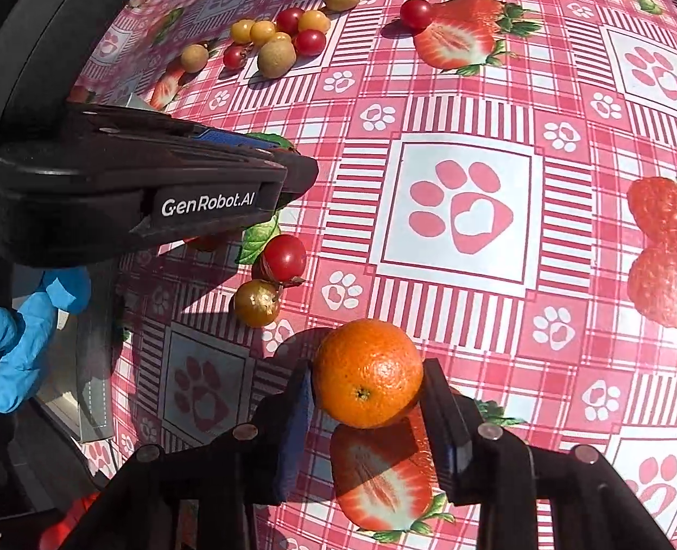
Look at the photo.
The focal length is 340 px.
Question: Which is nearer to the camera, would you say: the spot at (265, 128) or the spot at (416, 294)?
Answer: spot at (416, 294)

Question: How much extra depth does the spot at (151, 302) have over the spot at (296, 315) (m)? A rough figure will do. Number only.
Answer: 0.04

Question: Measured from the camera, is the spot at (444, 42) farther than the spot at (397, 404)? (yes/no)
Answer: yes

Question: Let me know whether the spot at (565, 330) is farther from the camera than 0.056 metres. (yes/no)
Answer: yes

